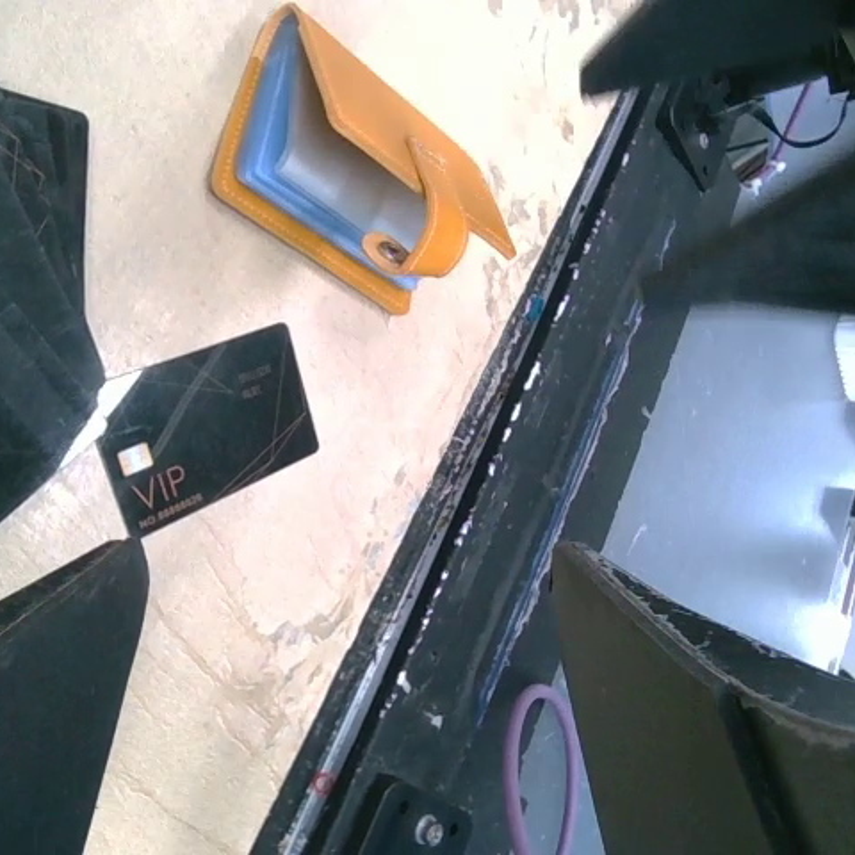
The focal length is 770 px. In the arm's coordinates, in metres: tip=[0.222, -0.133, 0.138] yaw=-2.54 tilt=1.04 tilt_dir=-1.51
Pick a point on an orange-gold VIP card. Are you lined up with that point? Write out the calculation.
Orange-gold VIP card: pixel (209, 423)
Going straight down, the gripper lands at: (92, 505)
Gap right in the image: about 0.043 m
Gap up in the image: about 0.027 m
Image right, in the arm's axes = (cos(yaw), sin(yaw)) = (cos(-2.54), sin(-2.54)) = (-0.824, -0.566)
Image up, in the arm's axes = (-sin(yaw), cos(yaw)) = (0.566, -0.824)
Move = gap right * image right + gap up * image up = 0.043 * (-0.824, -0.566) + 0.027 * (0.566, -0.824) = (-0.020, -0.047) m
Goal = tip + move = (0.222, -0.133) + (-0.020, -0.047) = (0.202, -0.180) m
Length of the move = sqrt((-0.020)^2 + (-0.047)^2) = 0.051 m
Lined up (within 0.02 m)? 0.051 >= 0.02, so no
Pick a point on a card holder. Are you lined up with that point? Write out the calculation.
Card holder: pixel (339, 168)
Going straight down, the gripper lands at: (92, 505)
Gap right in the image: about 0.084 m
Gap up in the image: about 0.122 m
Image right, in the arm's axes = (cos(yaw), sin(yaw)) = (cos(-2.54), sin(-2.54)) = (-0.824, -0.566)
Image up, in the arm's axes = (-sin(yaw), cos(yaw)) = (0.566, -0.824)
Move = gap right * image right + gap up * image up = 0.084 * (-0.824, -0.566) + 0.122 * (0.566, -0.824) = (0.000, -0.148) m
Goal = tip + move = (0.222, -0.133) + (0.000, -0.148) = (0.222, -0.281) m
Length of the move = sqrt(0.000^2 + (-0.148)^2) = 0.148 m
Lined up (within 0.02 m)? 0.148 >= 0.02, so no
